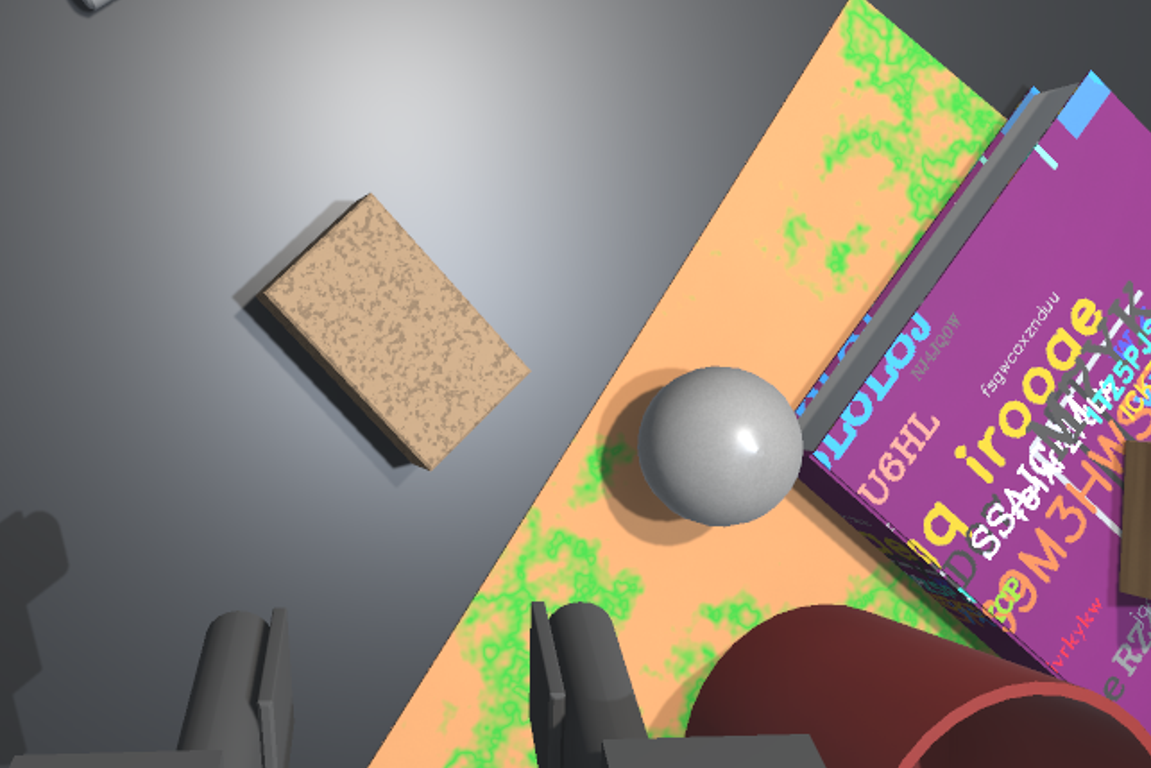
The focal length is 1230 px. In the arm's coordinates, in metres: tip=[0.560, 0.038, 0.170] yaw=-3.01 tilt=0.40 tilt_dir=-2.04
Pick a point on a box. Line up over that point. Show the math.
Box: at (394, 333)
Spot straight below the gripper: (239, 481)
Offset right in the picture ≈ 0.038 m
Offset up in the picture ≈ 0.037 m
Picture right, in the arm's axes = (cos(yaw), sin(yaw)) = (cos(-3.01), sin(-3.01)) = (-0.991, -0.131)
Picture up, in the arm's axes = (-sin(yaw), cos(yaw)) = (0.131, -0.991)
Move = offset right · picture right + offset up · picture up = 0.038 · (-0.991, -0.131) + 0.037 · (0.131, -0.991) = (-0.033, -0.042) m
Target = tip + move = (0.560, 0.038) + (-0.033, -0.042) = (0.527, -0.004) m
Distance to move = √((-0.033)² + (-0.042)²) = 0.053 m
Lined up already (within 0.02 m)? 0.053 ≥ 0.02, so no
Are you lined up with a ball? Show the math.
Ball: at (720, 446)
Spot straight below the gripper: (239, 481)
Offset right in the picture ≈ 0.116 m
Offset up in the picture ≈ 0.008 m
Picture right, in the arm's axes = (cos(yaw), sin(yaw)) = (cos(-3.01), sin(-3.01)) = (-0.991, -0.131)
Picture up, in the arm's axes = (-sin(yaw), cos(yaw)) = (0.131, -0.991)
Move = offset right · picture right + offset up · picture up = 0.116 · (-0.991, -0.131) + 0.008 · (0.131, -0.991) = (-0.114, -0.023) m
Target = tip + move = (0.560, 0.038) + (-0.114, -0.023) = (0.446, 0.015) m
Distance to move = √((-0.114)² + (-0.023)²) = 0.116 m
Lined up (within 0.02 m)? 0.116 ≥ 0.02, so no
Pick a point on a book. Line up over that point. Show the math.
Book: at (1019, 396)
Spot straight below the gripper: (239, 481)
Offset right in the picture ≈ 0.219 m
Offset up in the picture ≈ 0.016 m
Picture right, in the arm's axes = (cos(yaw), sin(yaw)) = (cos(-3.01), sin(-3.01)) = (-0.991, -0.131)
Picture up, in the arm's axes = (-sin(yaw), cos(yaw)) = (0.131, -0.991)
Move = offset right · picture right + offset up · picture up = 0.219 · (-0.991, -0.131) + 0.016 · (0.131, -0.991) = (-0.215, -0.045) m
Target = tip + move = (0.560, 0.038) + (-0.215, -0.045) = (0.345, -0.007) m
Distance to move = √((-0.215)² + (-0.045)²) = 0.220 m
Lined up already (within 0.02 m)? 0.220 ≥ 0.02, so no
